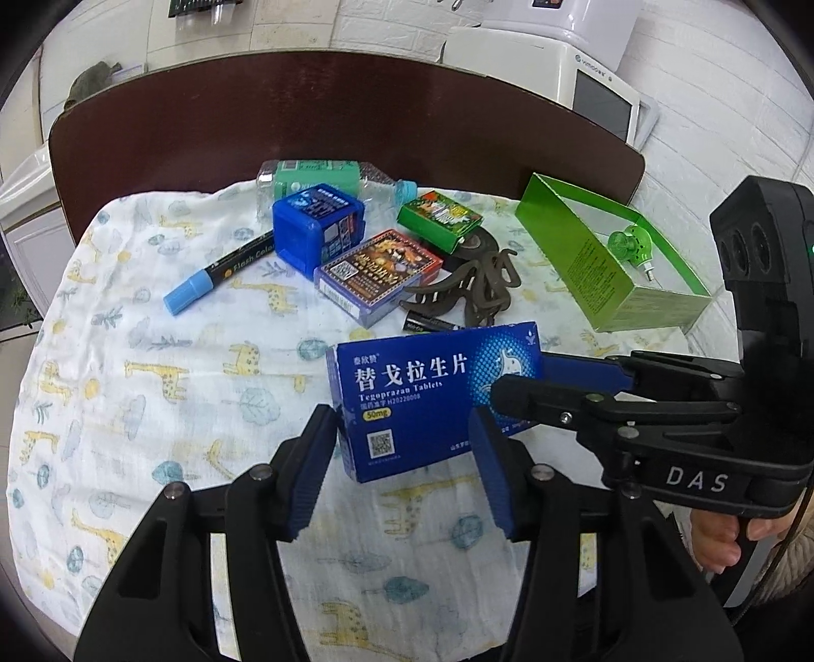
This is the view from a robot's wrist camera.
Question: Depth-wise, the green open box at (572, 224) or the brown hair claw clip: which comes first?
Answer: The brown hair claw clip

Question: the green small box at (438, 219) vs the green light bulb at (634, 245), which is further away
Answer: The green light bulb

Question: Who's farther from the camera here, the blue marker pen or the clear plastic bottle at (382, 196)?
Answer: The clear plastic bottle

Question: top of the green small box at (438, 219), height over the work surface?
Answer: 37 millimeters

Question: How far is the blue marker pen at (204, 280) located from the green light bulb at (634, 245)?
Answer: 526 millimeters

